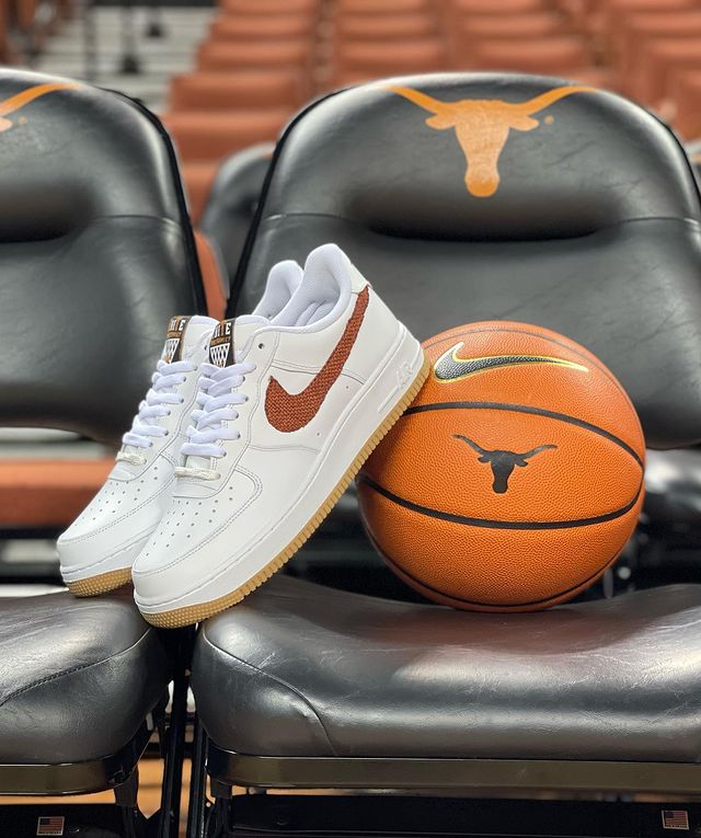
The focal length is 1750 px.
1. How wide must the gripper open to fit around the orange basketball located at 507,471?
0.8 feet
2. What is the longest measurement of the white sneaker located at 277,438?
1.0 feet
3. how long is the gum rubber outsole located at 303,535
0.9 feet
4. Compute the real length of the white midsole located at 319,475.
1.0 feet
